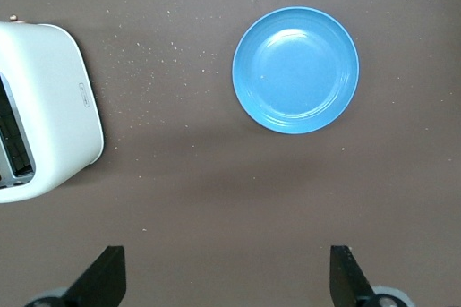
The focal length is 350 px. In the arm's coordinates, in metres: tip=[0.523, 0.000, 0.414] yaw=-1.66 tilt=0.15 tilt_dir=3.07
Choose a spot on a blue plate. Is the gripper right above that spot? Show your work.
Blue plate: pixel (296, 62)
Spot straight below the gripper: (243, 101)
Gap right in the image ~ 0.085 m
Gap up in the image ~ 0.059 m
Image right, in the arm's axes = (cos(yaw), sin(yaw)) = (cos(-1.66), sin(-1.66)) = (-0.089, -0.996)
Image up, in the arm's axes = (-sin(yaw), cos(yaw)) = (0.996, -0.089)
Move = gap right * image right + gap up * image up = 0.085 * (-0.089, -0.996) + 0.059 * (0.996, -0.089) = (0.051, -0.090) m
Goal = tip + move = (0.523, 0.000) + (0.051, -0.090) = (0.574, -0.090) m
Distance to move = sqrt(0.051**2 + (-0.090)**2) = 0.103 m
Lined up (within 0.02 m)? 0.103 >= 0.02, so no
